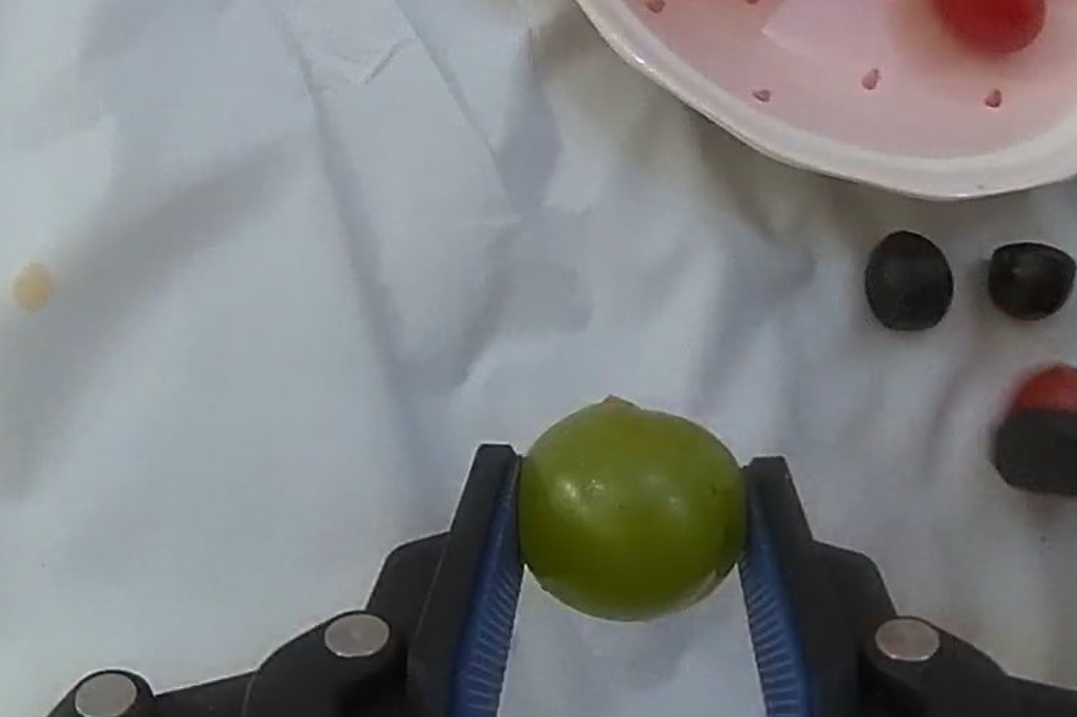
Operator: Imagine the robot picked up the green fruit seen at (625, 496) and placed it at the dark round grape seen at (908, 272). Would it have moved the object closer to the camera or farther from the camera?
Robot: farther
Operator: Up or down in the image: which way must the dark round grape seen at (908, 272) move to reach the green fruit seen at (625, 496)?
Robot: down
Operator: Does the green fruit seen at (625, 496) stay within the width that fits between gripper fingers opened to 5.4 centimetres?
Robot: yes
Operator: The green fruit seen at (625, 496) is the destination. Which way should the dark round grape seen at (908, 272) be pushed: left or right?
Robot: left
